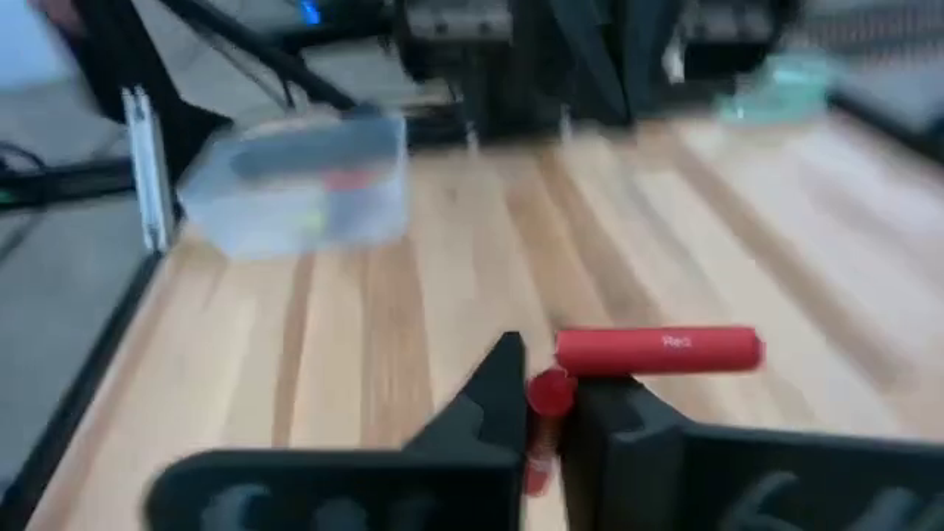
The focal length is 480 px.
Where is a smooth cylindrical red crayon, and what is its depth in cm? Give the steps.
Position in the image: (660, 350)
Edges: (555, 352), (764, 348)
Apparent size = √((764 - 555)² + (352 - 348)²) = 209 px
Actual size ≈ 3.4 cm
Distance = focal length × actual size / apparent size = 480 × 3.4 / 209 = 7.8 cm
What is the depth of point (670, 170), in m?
0.483
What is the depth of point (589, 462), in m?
0.068
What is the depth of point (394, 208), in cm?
40.3
